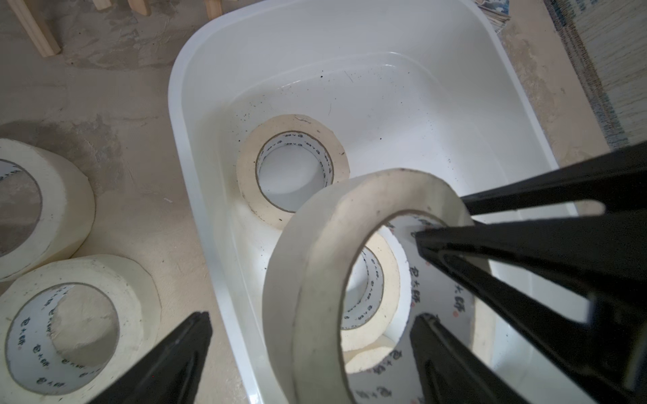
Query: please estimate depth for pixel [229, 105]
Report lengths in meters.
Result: about 0.257 m
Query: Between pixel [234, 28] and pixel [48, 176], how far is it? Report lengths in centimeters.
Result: about 19.9 cm
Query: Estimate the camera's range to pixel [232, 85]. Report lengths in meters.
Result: about 0.233 m
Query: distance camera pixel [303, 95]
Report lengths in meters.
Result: about 0.273 m
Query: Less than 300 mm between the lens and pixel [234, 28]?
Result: yes
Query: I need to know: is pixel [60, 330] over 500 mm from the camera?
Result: no
